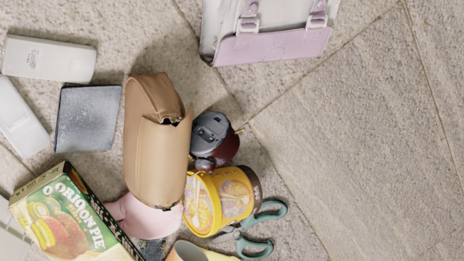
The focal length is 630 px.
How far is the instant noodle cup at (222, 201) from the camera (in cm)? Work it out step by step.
Endpoints: (183, 200), (262, 200)
Actual span ≈ 13.9 cm
Apparent span = 262 - 183 = 79 px
Depth = focal length × actual span / apparent span = 630 × 13.9 / 79 = 110.8 cm
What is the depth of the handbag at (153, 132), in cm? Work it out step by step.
Endpoints: (160, 71), (155, 208)
Actual span ≈ 21.2 cm
Apparent span = √((160 - 155)² + (208 - 71)²) = 137 px
Depth = focal length × actual span / apparent span = 630 × 21.2 / 137 = 97.5 cm
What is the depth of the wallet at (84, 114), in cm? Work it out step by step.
Endpoints: (88, 85), (88, 151)
Actual span ≈ 10.2 cm
Apparent span = 151 - 85 = 66 px
Depth = focal length × actual span / apparent span = 630 × 10.2 / 66 = 97.4 cm
